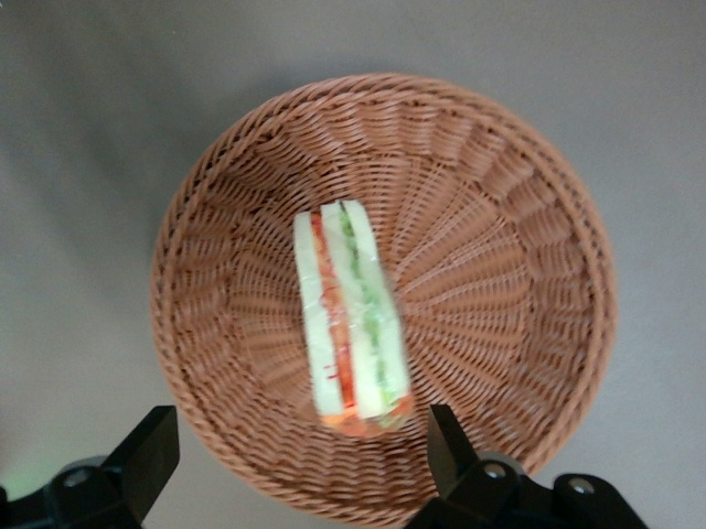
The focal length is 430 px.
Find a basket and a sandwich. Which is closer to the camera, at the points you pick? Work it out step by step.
Basket: pixel (496, 287), depth ≈ 29.7 cm
Sandwich: pixel (351, 320), depth ≈ 22.5 cm
Comparison: 22.5 < 29.7
Closer to the camera: sandwich
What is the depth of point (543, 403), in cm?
28.4
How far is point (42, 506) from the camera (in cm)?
9.5
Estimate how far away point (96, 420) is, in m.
0.36
